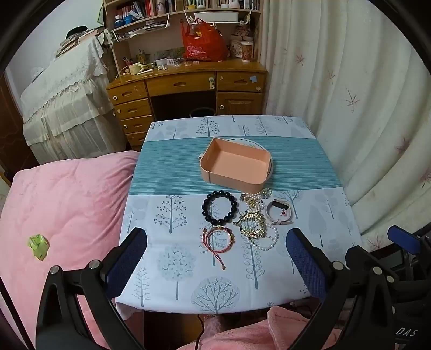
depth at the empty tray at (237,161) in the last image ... 49 cm.
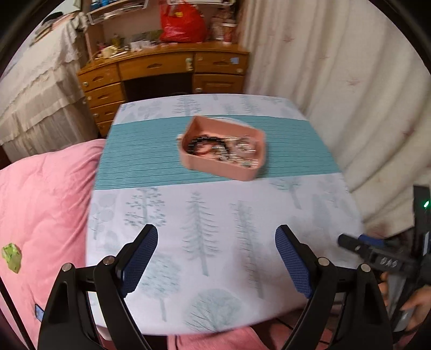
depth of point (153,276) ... 24 cm.
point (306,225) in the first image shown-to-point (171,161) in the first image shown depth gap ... 14 cm.
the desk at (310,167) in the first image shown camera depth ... 48 cm.
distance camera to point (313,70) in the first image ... 50 cm.
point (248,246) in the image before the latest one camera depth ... 35 cm.
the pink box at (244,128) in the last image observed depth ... 39 cm.
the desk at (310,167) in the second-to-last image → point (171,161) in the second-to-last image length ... 45 cm.
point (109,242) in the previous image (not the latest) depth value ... 49 cm.
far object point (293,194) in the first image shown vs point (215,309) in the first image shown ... Point (293,194) in the first image shown.
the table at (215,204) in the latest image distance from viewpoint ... 32 cm.
